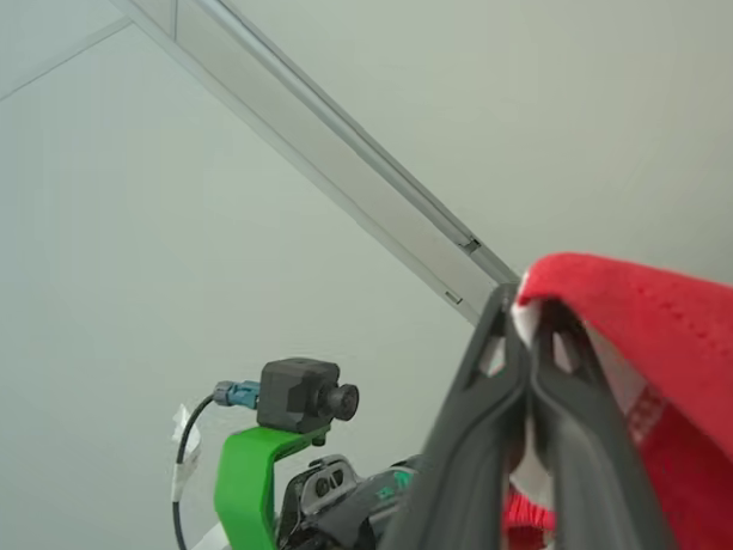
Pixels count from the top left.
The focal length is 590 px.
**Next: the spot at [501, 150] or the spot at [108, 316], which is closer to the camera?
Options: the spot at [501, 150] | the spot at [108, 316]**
the spot at [501, 150]

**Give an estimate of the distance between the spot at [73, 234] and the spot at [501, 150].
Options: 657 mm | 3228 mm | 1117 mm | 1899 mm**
657 mm

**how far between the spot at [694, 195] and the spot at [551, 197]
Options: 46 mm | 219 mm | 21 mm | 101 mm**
219 mm

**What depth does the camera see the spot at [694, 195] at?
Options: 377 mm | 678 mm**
678 mm

